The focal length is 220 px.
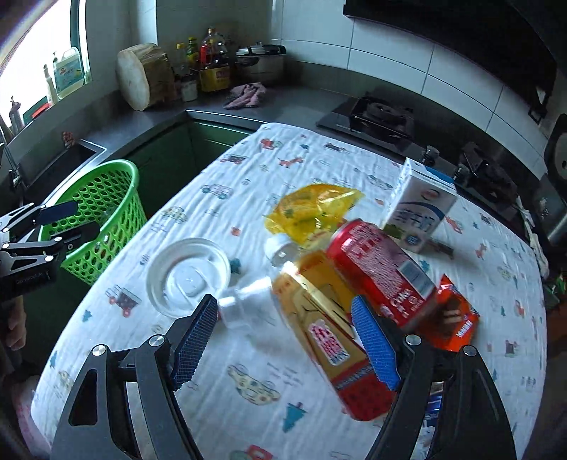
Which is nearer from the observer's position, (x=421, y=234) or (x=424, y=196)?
(x=424, y=196)

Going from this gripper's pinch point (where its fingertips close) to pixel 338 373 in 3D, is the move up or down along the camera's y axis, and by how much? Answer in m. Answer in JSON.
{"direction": "down", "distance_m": 0.054}

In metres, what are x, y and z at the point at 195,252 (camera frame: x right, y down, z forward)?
(-0.100, 0.014, 0.236)

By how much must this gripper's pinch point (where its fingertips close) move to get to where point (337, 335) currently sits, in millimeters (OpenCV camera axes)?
(35, 27, 4)

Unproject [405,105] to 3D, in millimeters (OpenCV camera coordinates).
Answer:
(497, -547, 651)

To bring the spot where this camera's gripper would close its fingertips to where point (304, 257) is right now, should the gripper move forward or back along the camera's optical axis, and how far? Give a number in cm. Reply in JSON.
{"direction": "forward", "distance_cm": 4.1}

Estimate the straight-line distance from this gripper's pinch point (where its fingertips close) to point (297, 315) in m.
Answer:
0.033

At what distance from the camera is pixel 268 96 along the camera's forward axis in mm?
653

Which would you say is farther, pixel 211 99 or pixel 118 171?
pixel 211 99

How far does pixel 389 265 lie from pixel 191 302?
191mm

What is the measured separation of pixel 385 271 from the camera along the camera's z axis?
6.50 inches

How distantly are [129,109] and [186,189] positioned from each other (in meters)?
0.826

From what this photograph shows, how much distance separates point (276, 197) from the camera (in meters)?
0.303

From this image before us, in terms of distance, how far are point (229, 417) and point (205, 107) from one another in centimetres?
76.8

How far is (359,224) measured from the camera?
0.195 m

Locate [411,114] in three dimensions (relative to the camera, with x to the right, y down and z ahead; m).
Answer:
(0.422, -0.417, 0.537)

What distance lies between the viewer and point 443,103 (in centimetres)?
56.0

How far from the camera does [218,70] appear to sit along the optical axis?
597mm

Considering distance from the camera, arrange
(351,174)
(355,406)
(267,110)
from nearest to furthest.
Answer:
(355,406), (351,174), (267,110)

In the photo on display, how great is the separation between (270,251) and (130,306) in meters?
0.173

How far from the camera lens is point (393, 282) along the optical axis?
160mm

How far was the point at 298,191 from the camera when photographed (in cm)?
24.1

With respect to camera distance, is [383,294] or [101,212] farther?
[101,212]

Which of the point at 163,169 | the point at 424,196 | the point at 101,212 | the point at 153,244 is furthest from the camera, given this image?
the point at 163,169

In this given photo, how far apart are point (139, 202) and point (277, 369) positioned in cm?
37.1

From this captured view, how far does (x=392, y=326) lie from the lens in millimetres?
81

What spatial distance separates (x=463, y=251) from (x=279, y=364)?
0.320 metres
